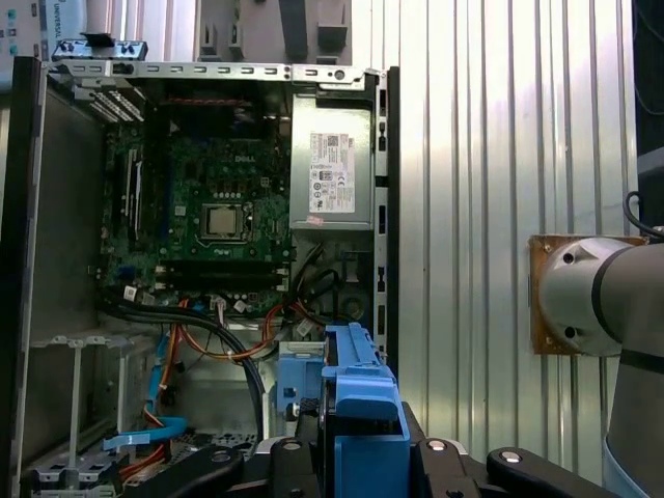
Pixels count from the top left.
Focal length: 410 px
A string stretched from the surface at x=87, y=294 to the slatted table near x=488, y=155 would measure 54.7 centimeters.
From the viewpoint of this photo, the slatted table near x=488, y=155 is 56.0 centimeters away.
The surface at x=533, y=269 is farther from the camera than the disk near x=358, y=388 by 42.0 centimeters.
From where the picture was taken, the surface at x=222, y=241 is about 51.8 centimeters away.
